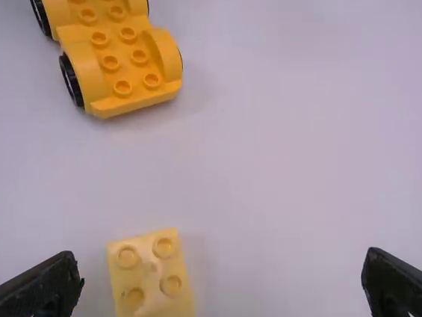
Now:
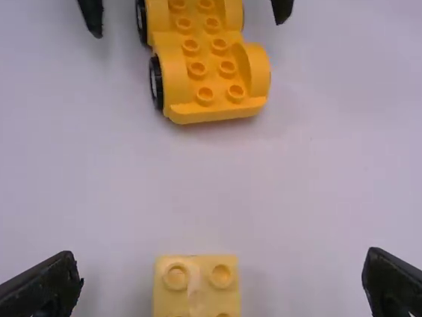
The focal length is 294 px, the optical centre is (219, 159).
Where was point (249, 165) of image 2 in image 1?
[176, 145]
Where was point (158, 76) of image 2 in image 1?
[72, 76]
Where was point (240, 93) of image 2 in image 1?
[156, 80]
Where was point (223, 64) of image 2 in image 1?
[135, 54]
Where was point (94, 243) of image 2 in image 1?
[42, 244]
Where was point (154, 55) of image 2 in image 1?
[63, 54]
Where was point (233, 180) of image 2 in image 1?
[163, 161]
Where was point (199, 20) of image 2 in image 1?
[103, 9]
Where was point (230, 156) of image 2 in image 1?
[157, 140]
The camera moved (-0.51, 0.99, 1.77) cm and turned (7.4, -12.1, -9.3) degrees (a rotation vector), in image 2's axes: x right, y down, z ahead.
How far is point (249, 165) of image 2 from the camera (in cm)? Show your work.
Same point in image 1: (176, 145)
Lens distortion: small
With the camera's turn undone = (176, 145) rotated by (-7.4, 12.1, 9.3) degrees = (238, 181)
Disparity in y = 181 - 165 = 16 px
Pixels from centre = 181 - 159 = 22 px
Depth = (focal length * move down - pixels from centre * move ahead) / disparity = (294 * 0.99 - 22 * 1.77) / 16 = (291.06 - 38.94) / 16 = 252.12 / 16 = 15.8 cm
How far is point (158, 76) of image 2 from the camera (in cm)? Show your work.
Same point in image 1: (72, 76)
Lens distortion: small
With the camera's turn undone = (72, 76) rotated by (-7.4, 12.1, 9.3) degrees = (157, 105)
Disparity in y = 105 - 76 = 29 px
Pixels from centre = 105 - 159 = -54 px
Depth = (focal length * move down - pixels from centre * move ahead) / disparity = (294 * 0.99 - (-54) * 1.77) / 29 = (291.06 - (-95.58)) / 29 = 386.64 / 29 = 13.3 cm
